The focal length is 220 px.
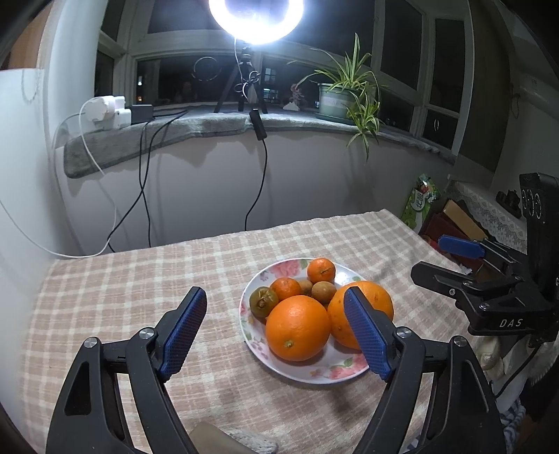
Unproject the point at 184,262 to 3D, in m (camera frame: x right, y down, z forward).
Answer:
(-0.142, 0.048, 0.314)

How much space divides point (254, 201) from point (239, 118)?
0.693 feet

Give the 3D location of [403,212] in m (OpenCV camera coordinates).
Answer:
(0.580, -0.088, 0.842)

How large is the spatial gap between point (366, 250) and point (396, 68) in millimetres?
1803

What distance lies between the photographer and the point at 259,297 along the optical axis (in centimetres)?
21.9

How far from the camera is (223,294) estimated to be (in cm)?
27.3

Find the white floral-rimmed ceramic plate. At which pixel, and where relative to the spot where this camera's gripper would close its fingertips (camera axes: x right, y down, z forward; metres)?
(307, 375), offset (0.031, 0.100, 0.036)

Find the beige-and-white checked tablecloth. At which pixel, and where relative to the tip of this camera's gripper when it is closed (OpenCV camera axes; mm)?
[140, 279], offset (-199, 36, 137)

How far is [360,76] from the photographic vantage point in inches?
18.88

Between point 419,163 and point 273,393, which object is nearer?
point 273,393

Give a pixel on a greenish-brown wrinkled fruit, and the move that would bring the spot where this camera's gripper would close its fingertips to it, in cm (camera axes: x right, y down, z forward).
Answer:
(263, 301), offset (-1.2, 3.8, 8.5)

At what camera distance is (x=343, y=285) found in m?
0.279

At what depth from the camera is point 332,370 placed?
0.176 meters

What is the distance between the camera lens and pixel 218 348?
8.30 inches

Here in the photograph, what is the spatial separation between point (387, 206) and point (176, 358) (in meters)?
0.873

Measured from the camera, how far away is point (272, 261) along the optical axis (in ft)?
1.110

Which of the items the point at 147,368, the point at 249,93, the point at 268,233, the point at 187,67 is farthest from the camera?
the point at 187,67

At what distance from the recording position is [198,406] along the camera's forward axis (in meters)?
0.148

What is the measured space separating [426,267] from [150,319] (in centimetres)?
29.6
